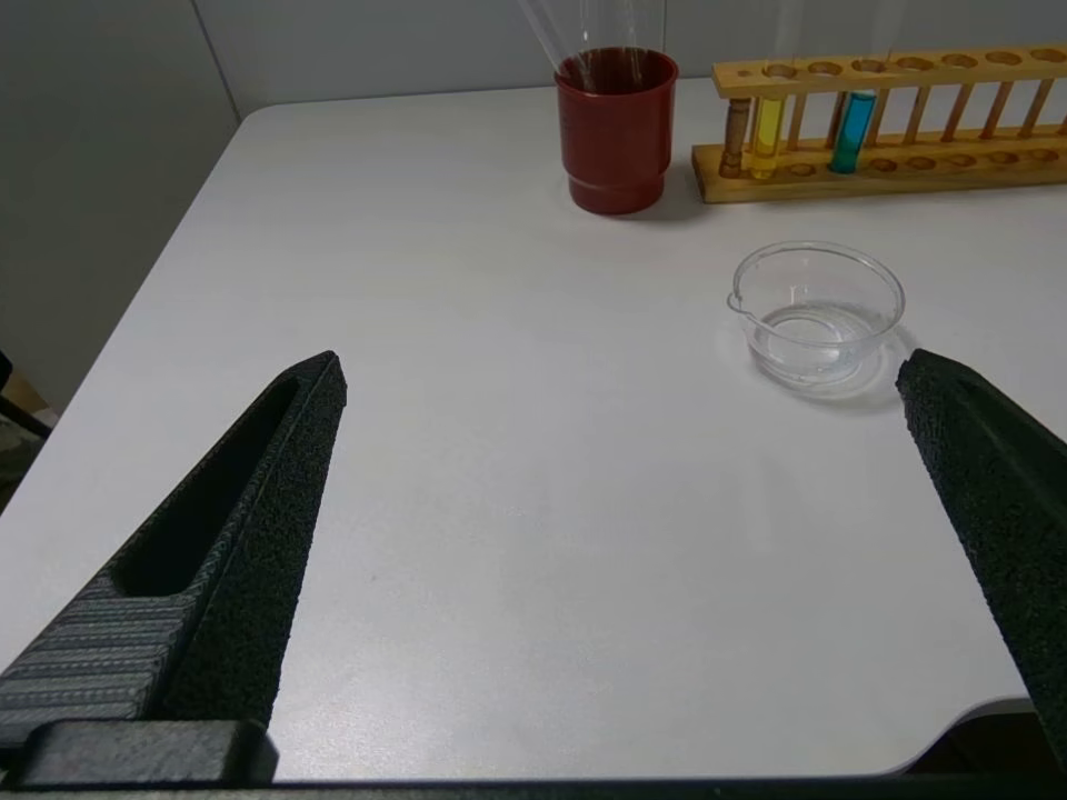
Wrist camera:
Could you tell me how long the dark red cup is in the real world?
11.4 cm
For a 17 cm opening, is the dark red cup narrow enough?
Yes
Give me the depth of the dark red cup.
46.1 cm
